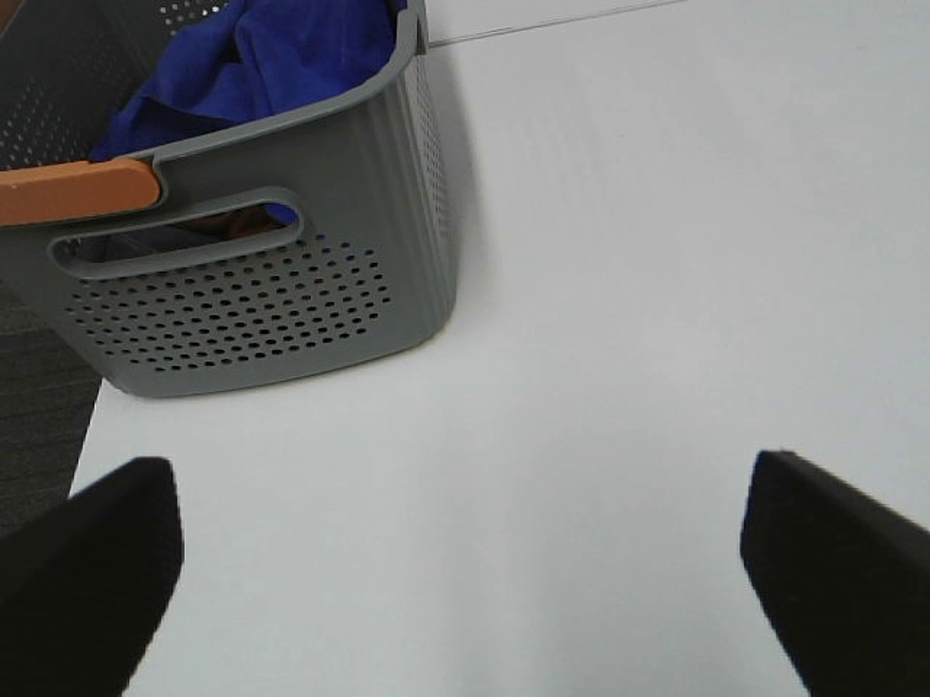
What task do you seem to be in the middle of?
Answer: I seem to be handling laundry, probably moving cloth items into or out of a basket on a table.
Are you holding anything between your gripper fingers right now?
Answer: No, there is nothing between my gripper fingers.
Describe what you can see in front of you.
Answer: A white tabletop fills most of the view, and much of it is bare. At the upper left is a grey plastic basket with perforated sides and an orange handle, holding blue fabric. My two dark gripper fingers show at the lower left and lower right edges.
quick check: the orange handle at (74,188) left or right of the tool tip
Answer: left
